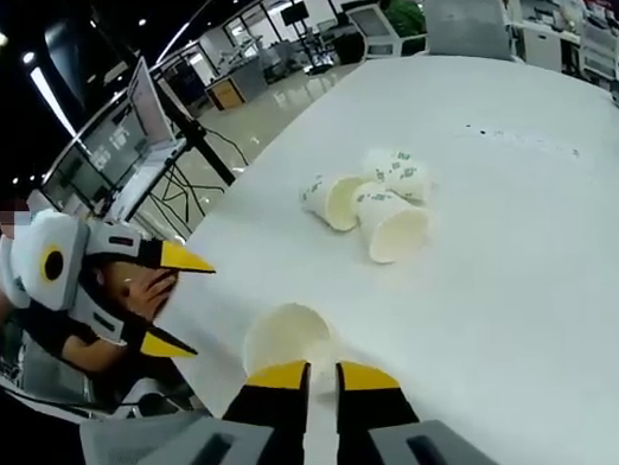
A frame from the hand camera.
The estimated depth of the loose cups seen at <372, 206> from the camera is 27.6 cm.
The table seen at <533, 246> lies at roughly 20.8 cm from the camera.
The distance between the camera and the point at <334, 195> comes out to 31.2 cm.
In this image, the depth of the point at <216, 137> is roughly 362.5 cm.
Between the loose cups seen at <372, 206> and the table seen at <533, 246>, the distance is 21.0 cm.
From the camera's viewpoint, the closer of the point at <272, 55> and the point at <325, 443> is the point at <325, 443>.
